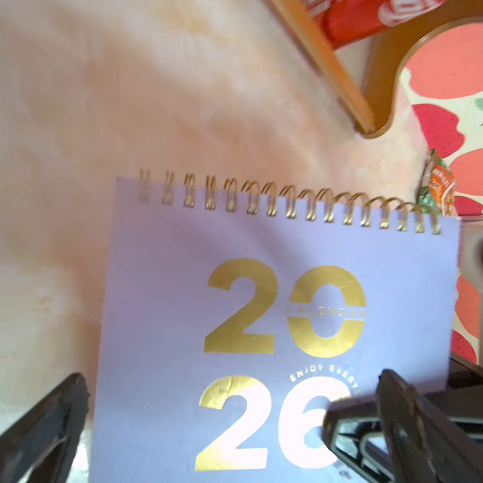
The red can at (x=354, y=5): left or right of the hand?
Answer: Right
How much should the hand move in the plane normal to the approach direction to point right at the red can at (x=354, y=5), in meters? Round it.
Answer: 0.11 meters right; 0.13 meters up
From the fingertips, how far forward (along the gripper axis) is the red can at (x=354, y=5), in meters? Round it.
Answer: 0.22 meters
